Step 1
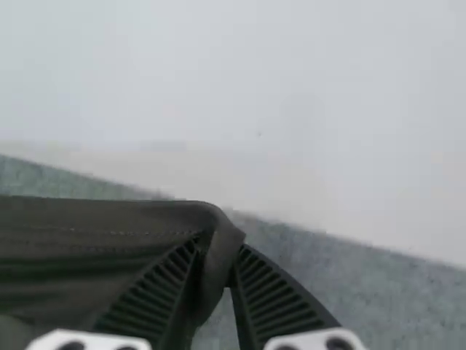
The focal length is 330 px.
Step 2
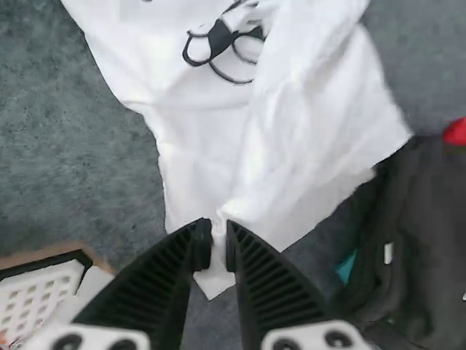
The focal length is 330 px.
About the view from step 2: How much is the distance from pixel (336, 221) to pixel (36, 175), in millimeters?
229mm
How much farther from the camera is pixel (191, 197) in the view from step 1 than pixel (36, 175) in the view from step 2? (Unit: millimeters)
137mm
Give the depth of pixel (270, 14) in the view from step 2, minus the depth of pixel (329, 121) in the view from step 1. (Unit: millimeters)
-64mm
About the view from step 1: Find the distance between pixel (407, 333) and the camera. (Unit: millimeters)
334mm
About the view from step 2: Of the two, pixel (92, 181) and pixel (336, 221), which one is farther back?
pixel (336, 221)
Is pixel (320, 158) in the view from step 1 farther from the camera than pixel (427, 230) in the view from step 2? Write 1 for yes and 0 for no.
1
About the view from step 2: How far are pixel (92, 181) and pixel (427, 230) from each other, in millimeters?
240mm
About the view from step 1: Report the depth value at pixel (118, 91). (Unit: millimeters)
271mm
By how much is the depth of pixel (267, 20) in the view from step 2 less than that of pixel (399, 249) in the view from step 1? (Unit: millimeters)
171mm
